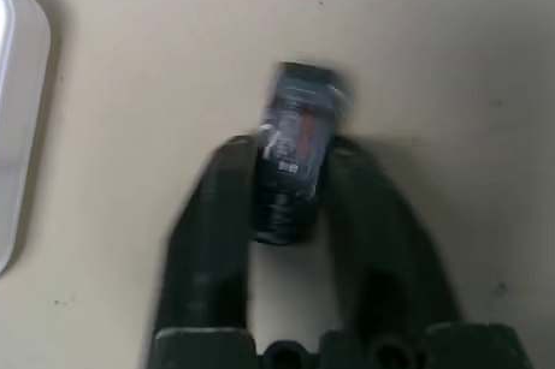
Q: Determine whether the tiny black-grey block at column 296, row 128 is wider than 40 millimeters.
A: No
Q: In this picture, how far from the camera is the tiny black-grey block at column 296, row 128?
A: 0.112 meters
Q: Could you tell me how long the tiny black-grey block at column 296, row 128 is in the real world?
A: 0.044 meters
